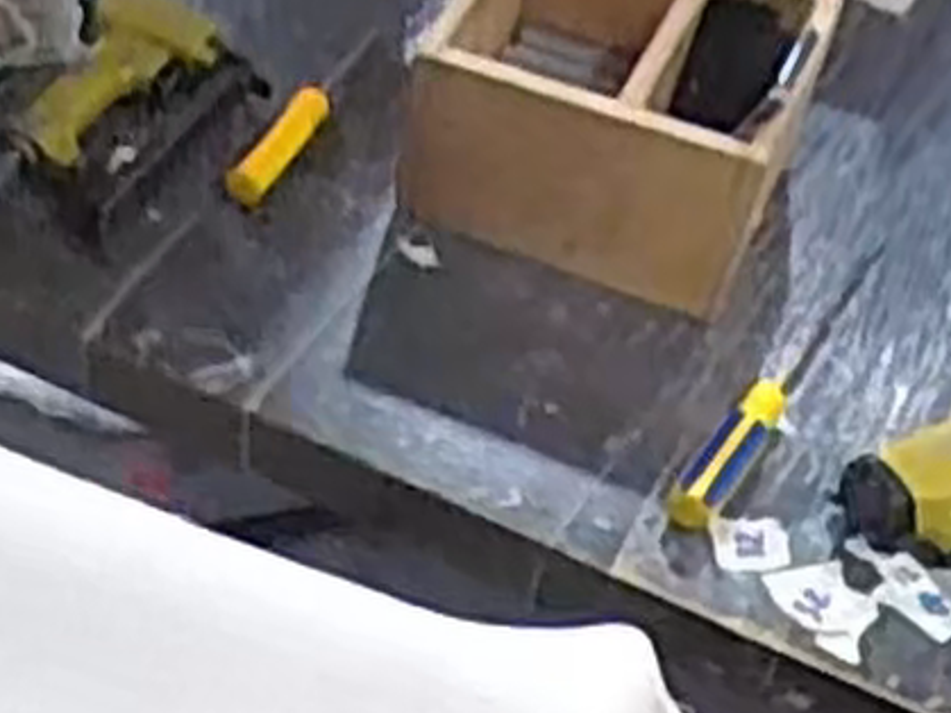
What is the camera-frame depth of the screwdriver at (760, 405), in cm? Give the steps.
Opposite edges: (883, 248), (669, 523)
True size across the view ≈ 21.1 cm
Size in pixels = √((883 - 669)² + (523 - 248)²) = 348 px
Focal length ≈ 1760 px
Distance = focal length · true size / size in pixels = 1760 · 21.1 / 348 = 106.7 cm
